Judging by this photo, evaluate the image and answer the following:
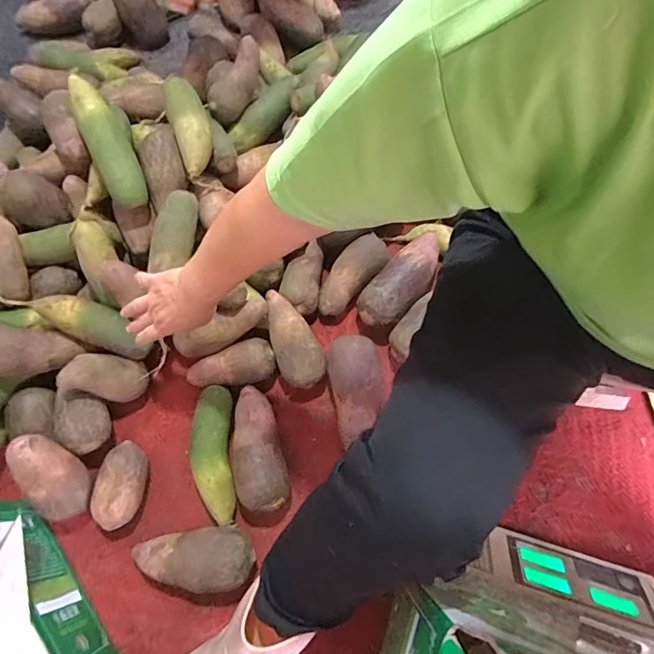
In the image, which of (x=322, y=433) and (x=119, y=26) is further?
(x=119, y=26)

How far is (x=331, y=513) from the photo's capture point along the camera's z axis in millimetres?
409

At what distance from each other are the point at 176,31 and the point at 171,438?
34.67 inches

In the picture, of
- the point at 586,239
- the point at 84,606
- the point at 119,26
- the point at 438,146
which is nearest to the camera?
the point at 438,146

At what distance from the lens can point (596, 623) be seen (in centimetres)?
52.9

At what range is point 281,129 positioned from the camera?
0.797 metres

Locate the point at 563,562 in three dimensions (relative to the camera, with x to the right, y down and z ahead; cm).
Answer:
(32.5, 32.4, 60.7)

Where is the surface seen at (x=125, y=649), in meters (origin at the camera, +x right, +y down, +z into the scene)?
(-0.274, 0.439, 0.600)

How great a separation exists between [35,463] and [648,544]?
858 mm

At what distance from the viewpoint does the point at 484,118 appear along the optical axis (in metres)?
0.208

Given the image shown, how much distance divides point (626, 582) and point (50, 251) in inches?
39.05

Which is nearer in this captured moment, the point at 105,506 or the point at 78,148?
the point at 105,506

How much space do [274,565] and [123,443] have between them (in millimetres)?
358

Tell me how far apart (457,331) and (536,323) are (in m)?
0.075

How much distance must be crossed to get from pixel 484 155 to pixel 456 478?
0.220m

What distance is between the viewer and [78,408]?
2.113 ft

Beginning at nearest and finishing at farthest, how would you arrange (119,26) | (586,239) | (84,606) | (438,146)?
(438,146), (586,239), (84,606), (119,26)

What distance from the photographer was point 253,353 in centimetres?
68.8

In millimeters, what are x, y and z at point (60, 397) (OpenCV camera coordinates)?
(-391, 104, 649)

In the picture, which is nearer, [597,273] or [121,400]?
[597,273]

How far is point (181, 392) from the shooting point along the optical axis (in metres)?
0.727

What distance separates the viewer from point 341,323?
0.775 m

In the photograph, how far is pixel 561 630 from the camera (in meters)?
0.507
